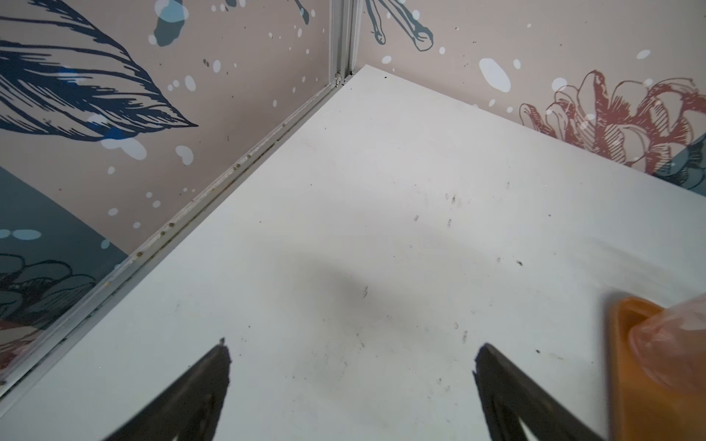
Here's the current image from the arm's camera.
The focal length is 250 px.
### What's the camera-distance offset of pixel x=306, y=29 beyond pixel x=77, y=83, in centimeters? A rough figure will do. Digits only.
20

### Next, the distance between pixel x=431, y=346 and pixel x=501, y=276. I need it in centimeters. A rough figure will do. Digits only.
11

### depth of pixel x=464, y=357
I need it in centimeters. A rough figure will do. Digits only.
22

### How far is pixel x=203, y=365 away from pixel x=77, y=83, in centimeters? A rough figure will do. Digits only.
25

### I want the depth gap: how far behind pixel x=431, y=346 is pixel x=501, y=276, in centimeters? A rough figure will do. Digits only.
4

